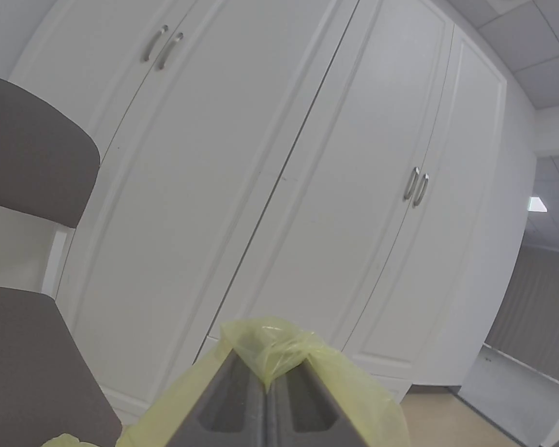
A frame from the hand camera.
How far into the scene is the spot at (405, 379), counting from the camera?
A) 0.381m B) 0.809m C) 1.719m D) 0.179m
B
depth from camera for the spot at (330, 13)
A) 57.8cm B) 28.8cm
A
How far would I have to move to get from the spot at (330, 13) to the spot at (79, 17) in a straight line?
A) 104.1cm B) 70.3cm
B
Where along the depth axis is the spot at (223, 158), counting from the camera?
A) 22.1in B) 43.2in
A
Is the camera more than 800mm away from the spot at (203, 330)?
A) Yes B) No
B
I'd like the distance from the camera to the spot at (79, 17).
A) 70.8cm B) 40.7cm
B
